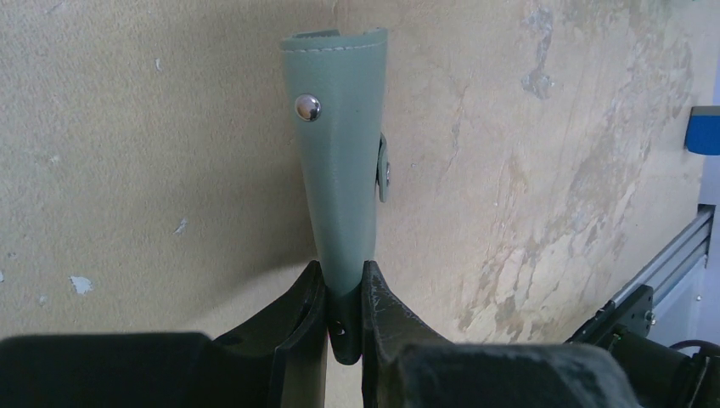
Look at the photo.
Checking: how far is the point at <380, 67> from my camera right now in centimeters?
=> 9.2
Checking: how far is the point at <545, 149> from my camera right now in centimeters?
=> 26.5
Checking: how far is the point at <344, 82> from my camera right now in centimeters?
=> 8.6
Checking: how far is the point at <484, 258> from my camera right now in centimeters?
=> 25.0
